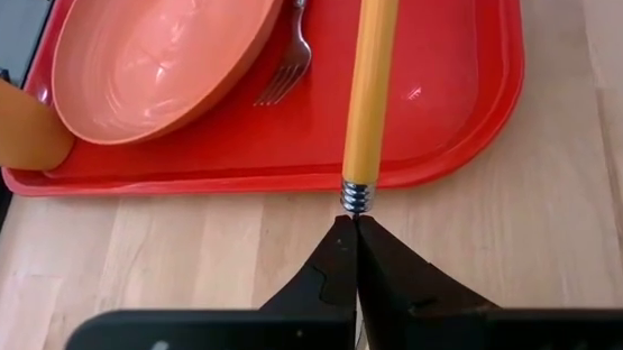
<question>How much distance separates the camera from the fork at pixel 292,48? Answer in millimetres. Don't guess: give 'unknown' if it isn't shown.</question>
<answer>265 mm.</answer>
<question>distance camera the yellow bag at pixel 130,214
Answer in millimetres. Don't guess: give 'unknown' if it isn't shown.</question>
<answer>unknown</answer>
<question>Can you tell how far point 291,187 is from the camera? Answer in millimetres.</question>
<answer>213 mm.</answer>
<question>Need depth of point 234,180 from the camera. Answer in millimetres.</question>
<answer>233 mm.</answer>
